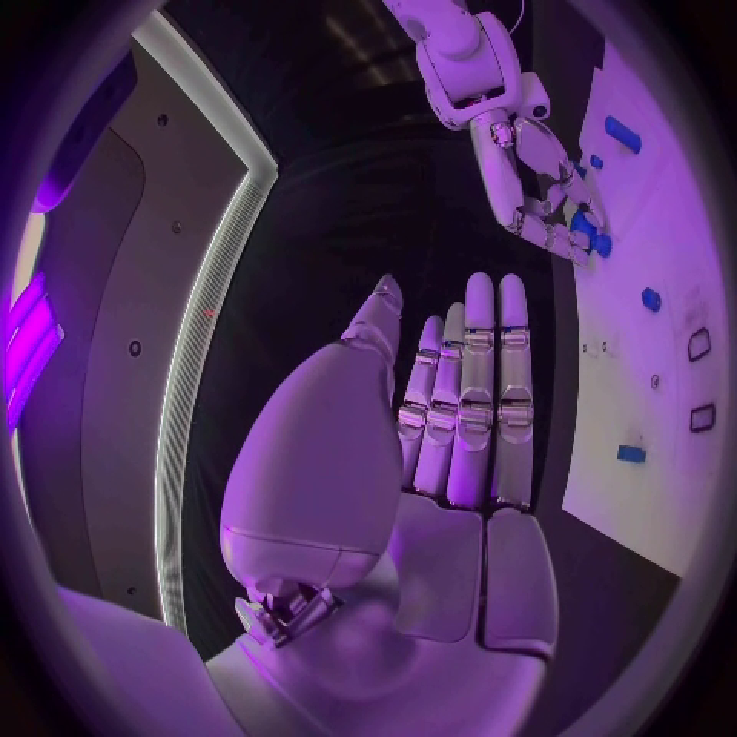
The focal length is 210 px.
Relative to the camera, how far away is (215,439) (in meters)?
0.937

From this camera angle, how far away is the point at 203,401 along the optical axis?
1059 mm

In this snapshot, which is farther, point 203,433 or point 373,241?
point 203,433

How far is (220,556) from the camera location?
0.762 meters

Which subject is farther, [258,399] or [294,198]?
[294,198]

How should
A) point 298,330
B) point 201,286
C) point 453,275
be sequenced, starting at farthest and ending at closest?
point 201,286 > point 298,330 > point 453,275

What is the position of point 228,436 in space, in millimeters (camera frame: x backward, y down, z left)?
(-894, 276, 737)

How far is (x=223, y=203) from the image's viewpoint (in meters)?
1.025

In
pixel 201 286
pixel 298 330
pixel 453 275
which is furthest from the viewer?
pixel 201 286

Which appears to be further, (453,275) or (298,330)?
(298,330)

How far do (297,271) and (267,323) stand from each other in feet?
0.789

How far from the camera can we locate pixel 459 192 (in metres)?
0.654

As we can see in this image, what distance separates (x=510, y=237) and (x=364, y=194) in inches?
25.05

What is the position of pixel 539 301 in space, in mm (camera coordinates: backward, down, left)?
(-508, -166, -511)

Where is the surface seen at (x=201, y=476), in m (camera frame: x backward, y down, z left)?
(-0.945, 0.520, 1.031)

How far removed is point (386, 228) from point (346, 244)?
0.175 m

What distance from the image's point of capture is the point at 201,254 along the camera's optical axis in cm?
99.3

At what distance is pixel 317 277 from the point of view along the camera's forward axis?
836 millimetres

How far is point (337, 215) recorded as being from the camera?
0.871m

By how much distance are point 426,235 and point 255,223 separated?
125.2 centimetres

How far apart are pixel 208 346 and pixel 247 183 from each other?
965 mm

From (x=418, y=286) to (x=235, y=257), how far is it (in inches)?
49.91

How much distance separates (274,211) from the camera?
1.144 metres
